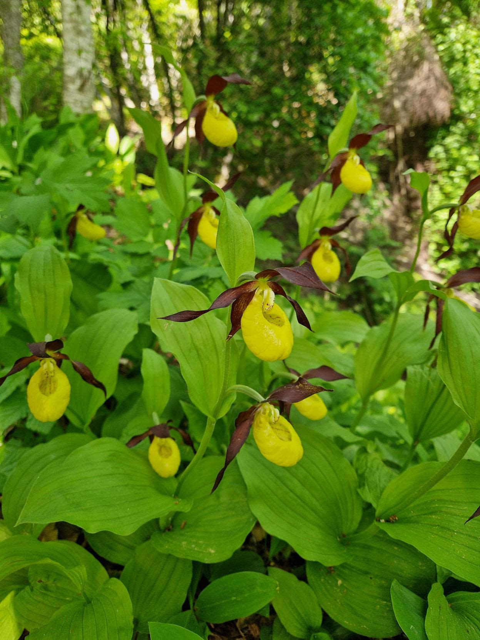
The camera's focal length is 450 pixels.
What's the real length of the dark maroon petal @ (216, 303), longest dimension?
(1) 2 inches
(2) 7 inches
(3) 4 inches
-> (1)
Is the yellow slipper-shaped pouch @ (267, 328) small enough across to fit a 2.1 inches opening?
(1) No
(2) Yes
-> (2)
How long is the lady's slipper orchid flower @ (261, 311) at its longest point?
(1) 2 inches
(2) 3 inches
-> (2)
